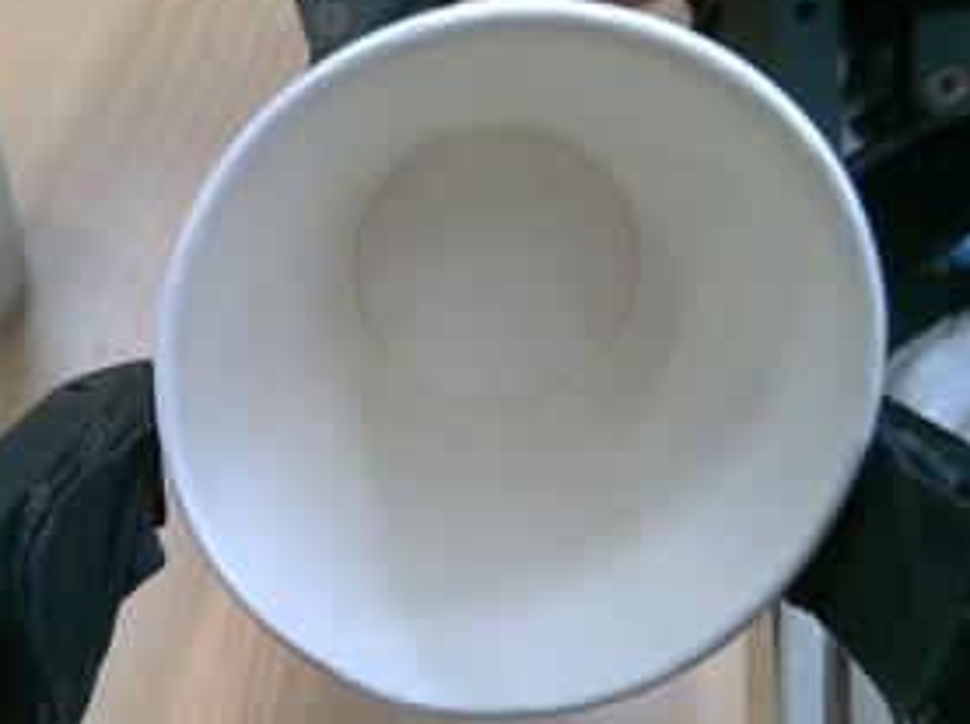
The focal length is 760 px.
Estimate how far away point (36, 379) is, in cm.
20.4
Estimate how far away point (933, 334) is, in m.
0.27
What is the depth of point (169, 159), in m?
0.25
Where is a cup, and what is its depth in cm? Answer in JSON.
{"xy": [520, 348], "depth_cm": 10.6}
